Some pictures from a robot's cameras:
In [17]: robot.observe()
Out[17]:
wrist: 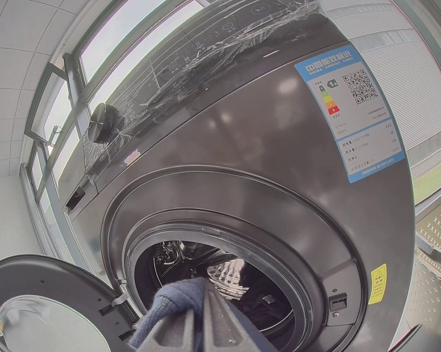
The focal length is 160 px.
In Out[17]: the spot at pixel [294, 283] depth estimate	15 cm
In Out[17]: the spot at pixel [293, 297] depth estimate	15 cm
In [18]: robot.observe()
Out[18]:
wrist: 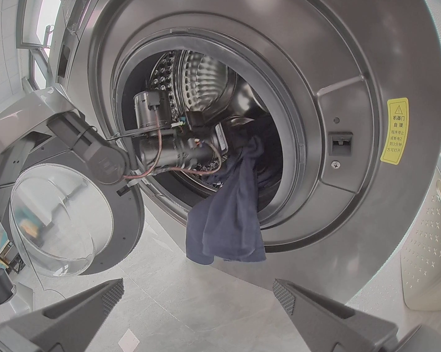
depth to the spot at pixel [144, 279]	57 cm
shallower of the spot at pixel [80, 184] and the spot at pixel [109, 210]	The spot at pixel [80, 184]
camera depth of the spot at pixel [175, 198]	36 cm
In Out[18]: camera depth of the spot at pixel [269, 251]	28 cm
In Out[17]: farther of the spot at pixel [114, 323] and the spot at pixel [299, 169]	The spot at pixel [114, 323]
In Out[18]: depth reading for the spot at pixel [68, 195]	25 cm
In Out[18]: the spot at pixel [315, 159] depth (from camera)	15 cm
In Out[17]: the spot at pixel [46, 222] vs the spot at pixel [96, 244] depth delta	160 cm
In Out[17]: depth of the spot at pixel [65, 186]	26 cm
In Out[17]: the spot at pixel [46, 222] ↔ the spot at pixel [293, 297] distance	381 cm
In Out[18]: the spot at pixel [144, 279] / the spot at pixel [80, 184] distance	54 cm
